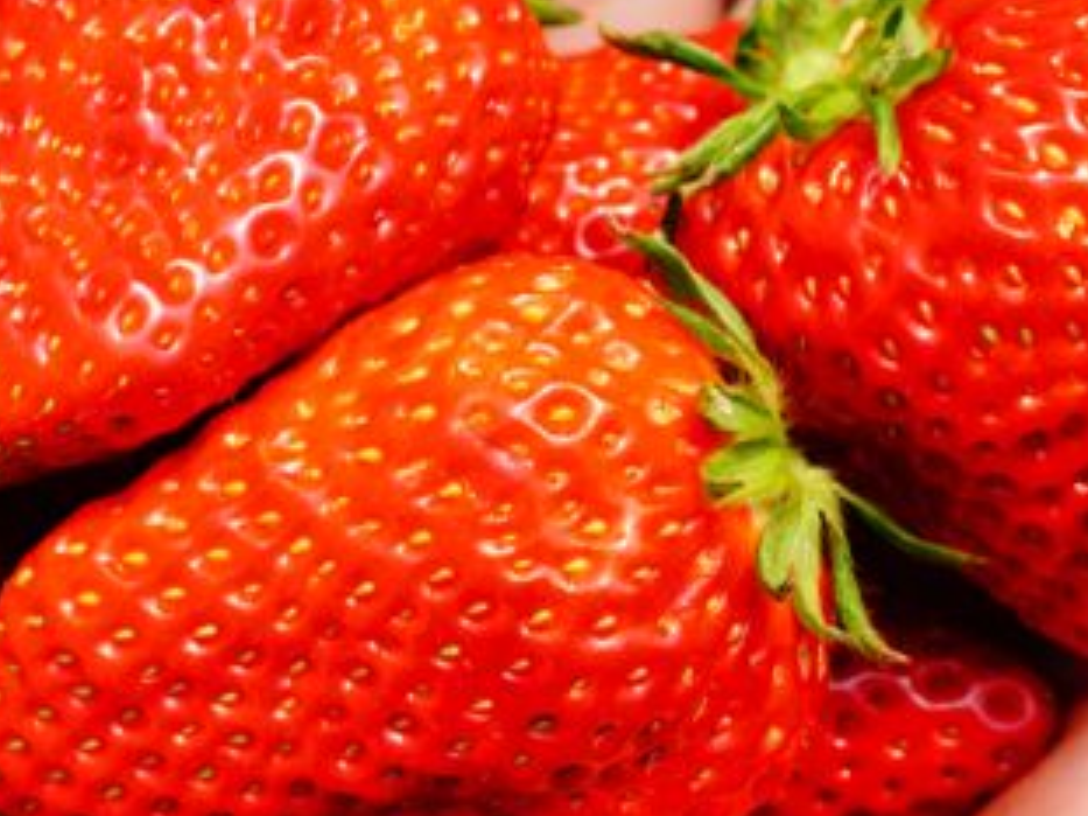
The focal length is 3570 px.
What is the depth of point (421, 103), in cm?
22.7
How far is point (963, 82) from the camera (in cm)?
22.3
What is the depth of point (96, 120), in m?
0.231
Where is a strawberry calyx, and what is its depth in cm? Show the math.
Location: (781, 471)
Opposite edges: (645, 232), (883, 660)
Apparent size = sqrt((883 - 645)^2 + (660 - 232)^2) = 490 px
Physical size: about 3.0 cm
Distance from the camera = focal length * physical size / apparent size = 3570 * 3.0 / 490 = 21.9 cm
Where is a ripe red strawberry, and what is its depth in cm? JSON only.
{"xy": [425, 614], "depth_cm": 21.8}
